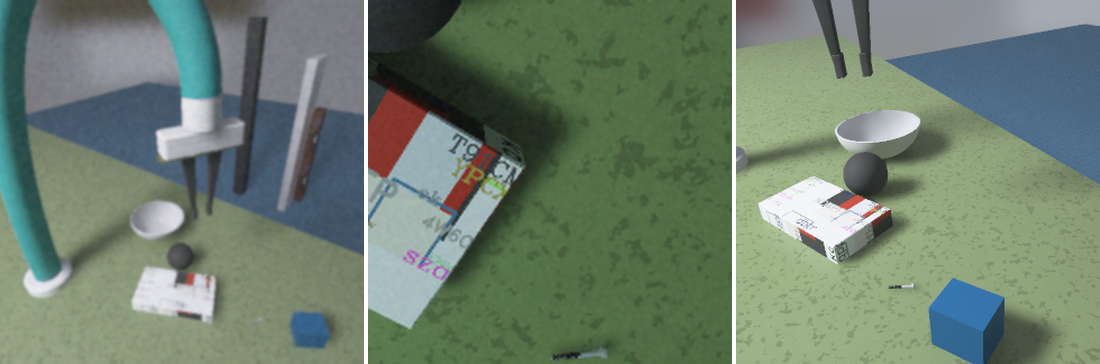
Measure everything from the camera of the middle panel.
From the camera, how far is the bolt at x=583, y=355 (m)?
Estimated at 0.304m.
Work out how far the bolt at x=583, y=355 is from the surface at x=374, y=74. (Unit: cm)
Somewhere around 15.4cm.
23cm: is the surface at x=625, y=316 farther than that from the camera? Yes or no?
Yes
